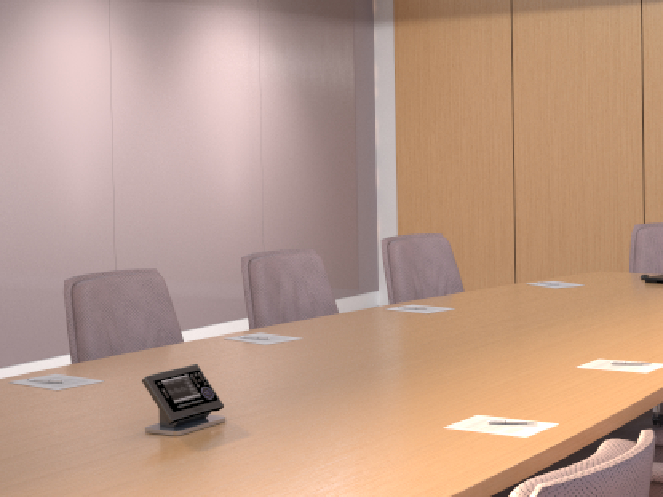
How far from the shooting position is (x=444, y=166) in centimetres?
1134

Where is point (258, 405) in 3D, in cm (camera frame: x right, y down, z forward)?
(-19, 41, 381)

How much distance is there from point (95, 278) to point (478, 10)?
640 centimetres

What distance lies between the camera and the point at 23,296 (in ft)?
28.1

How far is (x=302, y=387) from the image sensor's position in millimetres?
4047

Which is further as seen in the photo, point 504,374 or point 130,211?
point 130,211

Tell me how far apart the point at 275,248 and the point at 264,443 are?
7.28m

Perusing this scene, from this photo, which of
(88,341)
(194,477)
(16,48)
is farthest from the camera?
(16,48)

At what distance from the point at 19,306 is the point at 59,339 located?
1.29ft

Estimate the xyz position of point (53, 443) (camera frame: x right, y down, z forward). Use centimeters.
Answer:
(-65, 45, 343)

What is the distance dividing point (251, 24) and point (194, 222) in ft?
5.09

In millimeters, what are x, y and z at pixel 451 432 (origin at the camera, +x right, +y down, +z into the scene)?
(287, 437, 3396)

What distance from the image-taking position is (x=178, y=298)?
9.72 m

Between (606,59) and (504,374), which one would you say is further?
(606,59)

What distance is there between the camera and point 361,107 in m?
11.5

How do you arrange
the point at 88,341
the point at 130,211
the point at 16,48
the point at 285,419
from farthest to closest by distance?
the point at 130,211
the point at 16,48
the point at 88,341
the point at 285,419

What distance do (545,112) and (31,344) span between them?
14.3 feet

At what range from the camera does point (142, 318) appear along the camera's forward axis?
5.43 m

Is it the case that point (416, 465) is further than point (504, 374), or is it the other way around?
point (504, 374)

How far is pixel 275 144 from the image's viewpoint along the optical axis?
416 inches

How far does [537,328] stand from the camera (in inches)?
199

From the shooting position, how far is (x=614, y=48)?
10.4m

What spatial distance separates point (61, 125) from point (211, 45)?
1.54 m
